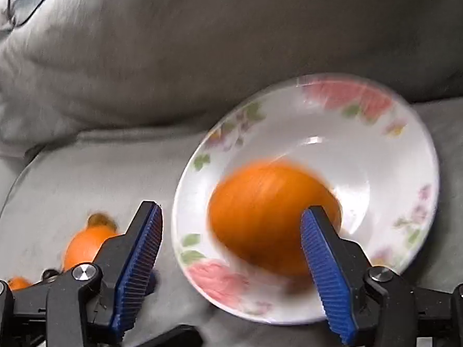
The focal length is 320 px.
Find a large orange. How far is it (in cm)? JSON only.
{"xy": [255, 208], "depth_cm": 14.3}
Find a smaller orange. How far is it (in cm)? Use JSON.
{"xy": [87, 241], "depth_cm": 21.5}
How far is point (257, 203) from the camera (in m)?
0.144
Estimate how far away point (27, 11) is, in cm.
29.8
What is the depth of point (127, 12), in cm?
22.1
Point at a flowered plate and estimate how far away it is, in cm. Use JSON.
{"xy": [353, 133], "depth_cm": 21.3}
